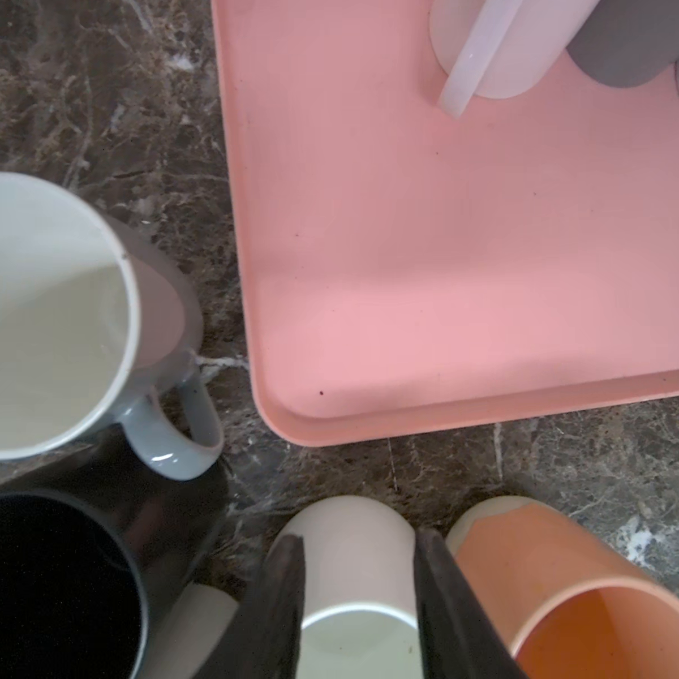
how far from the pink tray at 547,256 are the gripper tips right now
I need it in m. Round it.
Roughly 0.20 metres.

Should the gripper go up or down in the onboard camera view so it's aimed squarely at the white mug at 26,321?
Up.

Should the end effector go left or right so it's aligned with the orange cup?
Right.

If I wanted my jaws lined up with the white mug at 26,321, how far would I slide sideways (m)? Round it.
Left: 0.14 metres.

